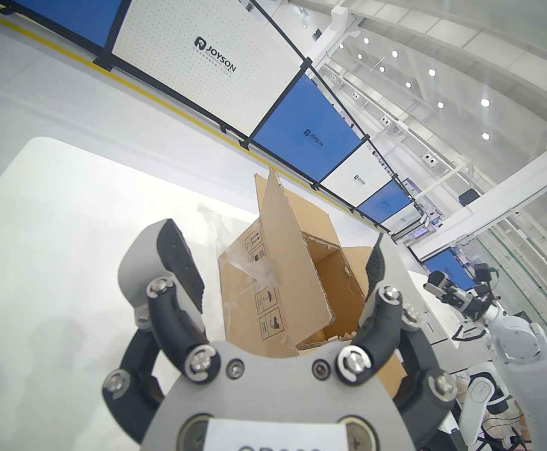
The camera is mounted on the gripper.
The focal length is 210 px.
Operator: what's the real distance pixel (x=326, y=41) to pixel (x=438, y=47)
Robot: 2.683 m
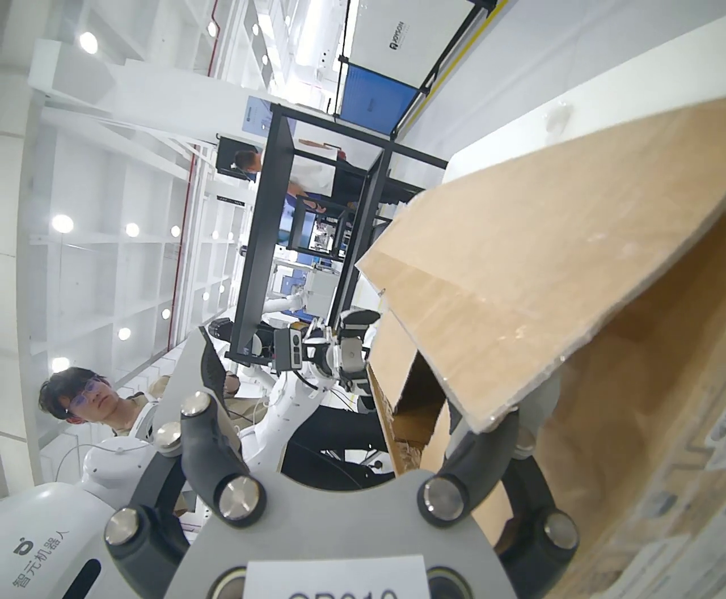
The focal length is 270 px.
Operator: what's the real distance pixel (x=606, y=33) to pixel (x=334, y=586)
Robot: 1.761 m
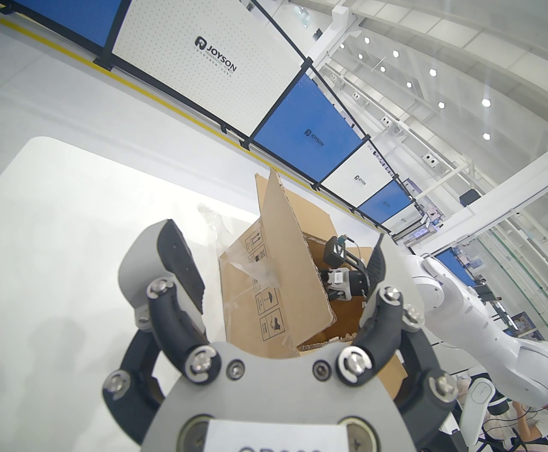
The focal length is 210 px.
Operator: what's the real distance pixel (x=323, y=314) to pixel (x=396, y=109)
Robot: 7.692 m
